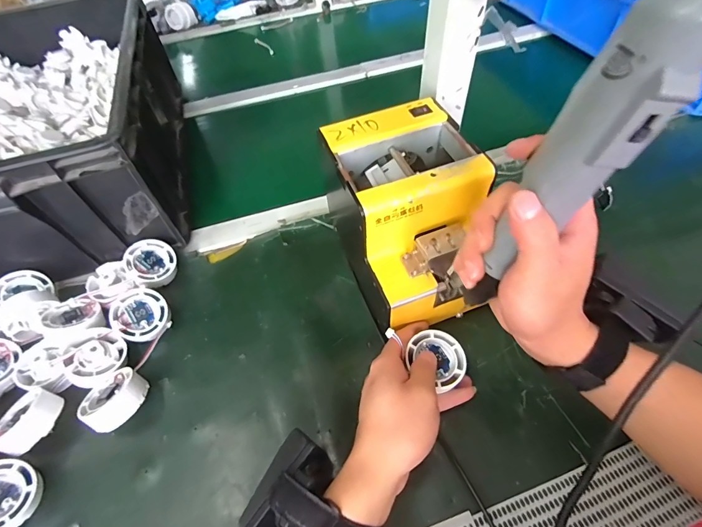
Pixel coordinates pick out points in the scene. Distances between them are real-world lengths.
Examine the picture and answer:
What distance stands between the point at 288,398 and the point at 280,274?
0.150 m

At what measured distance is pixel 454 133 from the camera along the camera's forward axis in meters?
0.346

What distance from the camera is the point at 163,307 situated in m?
0.397

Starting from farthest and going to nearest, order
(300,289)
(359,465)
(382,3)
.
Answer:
(382,3) > (300,289) > (359,465)

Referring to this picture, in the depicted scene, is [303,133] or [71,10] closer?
[71,10]

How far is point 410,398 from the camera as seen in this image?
26.5 cm

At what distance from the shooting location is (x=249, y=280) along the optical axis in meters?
0.439

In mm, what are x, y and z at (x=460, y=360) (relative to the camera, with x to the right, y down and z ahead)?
(100, 88, 328)

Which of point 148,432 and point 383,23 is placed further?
point 383,23

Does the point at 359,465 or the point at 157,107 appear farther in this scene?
the point at 157,107

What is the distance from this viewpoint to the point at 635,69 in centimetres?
14.1

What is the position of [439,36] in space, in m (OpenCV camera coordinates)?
(0.088, -0.226, 0.359)

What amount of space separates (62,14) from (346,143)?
0.611 m

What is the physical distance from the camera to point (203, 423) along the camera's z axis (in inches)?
13.64

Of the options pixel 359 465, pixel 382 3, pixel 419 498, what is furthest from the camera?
pixel 382 3

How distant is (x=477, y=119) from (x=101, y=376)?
1.025 meters

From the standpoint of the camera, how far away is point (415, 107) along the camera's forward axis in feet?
1.198

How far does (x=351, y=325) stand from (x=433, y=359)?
103 mm

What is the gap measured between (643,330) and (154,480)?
402 millimetres

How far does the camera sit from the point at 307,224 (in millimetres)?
478

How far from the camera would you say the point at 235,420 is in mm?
345

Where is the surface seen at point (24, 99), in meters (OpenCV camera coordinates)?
(-0.504, -0.254, 0.555)

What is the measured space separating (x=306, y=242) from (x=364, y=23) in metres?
0.861
